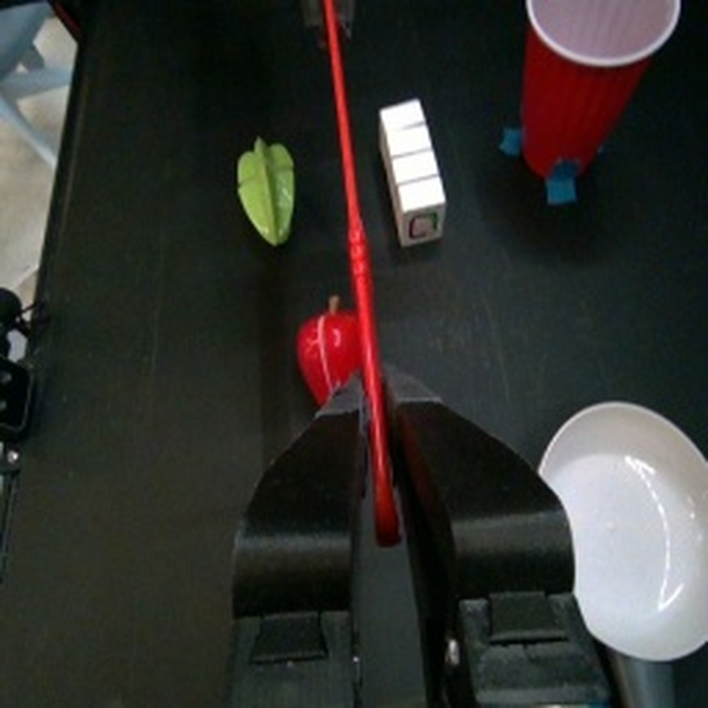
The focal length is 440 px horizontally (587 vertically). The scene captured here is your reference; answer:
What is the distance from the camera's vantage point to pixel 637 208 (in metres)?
0.397

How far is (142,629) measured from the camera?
0.301 m

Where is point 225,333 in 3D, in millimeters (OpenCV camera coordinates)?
(-113, -12, 376)

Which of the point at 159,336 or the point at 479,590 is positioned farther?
the point at 159,336

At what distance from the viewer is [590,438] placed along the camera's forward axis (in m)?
0.320

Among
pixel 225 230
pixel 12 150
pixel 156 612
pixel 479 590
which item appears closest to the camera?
pixel 479 590

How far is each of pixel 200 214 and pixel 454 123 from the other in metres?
0.265

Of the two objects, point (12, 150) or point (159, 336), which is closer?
point (159, 336)

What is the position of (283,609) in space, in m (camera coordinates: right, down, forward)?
(-0.012, 0.032, 0.071)

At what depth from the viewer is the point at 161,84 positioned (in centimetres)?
49.2

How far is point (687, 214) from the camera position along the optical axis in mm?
393

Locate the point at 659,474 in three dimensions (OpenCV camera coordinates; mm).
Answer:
(220, 66, 311)

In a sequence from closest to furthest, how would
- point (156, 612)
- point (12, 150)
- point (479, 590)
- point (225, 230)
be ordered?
point (479, 590)
point (156, 612)
point (225, 230)
point (12, 150)

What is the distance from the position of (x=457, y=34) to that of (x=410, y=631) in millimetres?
464

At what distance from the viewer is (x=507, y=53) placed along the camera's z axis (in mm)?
476

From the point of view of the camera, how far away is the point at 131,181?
1.460 ft

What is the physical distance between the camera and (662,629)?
0.279 metres

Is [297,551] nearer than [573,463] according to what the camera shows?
Yes

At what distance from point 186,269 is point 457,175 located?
0.266 meters

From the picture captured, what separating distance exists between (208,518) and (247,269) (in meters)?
0.168

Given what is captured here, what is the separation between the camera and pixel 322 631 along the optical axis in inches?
2.74

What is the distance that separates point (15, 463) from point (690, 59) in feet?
2.354
